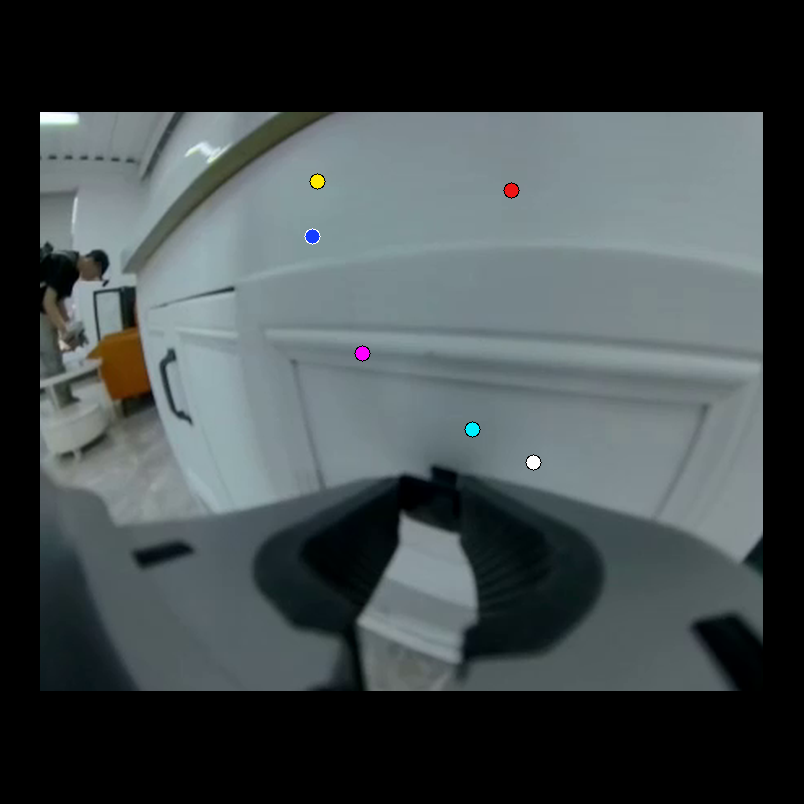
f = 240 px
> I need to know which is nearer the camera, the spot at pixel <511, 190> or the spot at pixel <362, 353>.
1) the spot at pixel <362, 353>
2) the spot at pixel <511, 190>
2
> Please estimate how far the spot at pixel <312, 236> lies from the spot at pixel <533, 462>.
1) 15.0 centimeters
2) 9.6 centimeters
1
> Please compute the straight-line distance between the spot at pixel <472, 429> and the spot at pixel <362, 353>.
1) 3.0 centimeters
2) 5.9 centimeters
2
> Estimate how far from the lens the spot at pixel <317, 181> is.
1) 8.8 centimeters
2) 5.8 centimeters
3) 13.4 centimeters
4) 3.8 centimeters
1
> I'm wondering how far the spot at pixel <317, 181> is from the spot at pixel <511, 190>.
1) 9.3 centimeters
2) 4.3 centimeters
1
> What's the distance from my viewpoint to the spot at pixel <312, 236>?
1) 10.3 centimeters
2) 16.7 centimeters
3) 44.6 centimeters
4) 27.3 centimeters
1
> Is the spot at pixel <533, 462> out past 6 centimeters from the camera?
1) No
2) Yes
2
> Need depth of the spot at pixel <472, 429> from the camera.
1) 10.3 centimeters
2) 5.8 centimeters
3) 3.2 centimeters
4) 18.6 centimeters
1
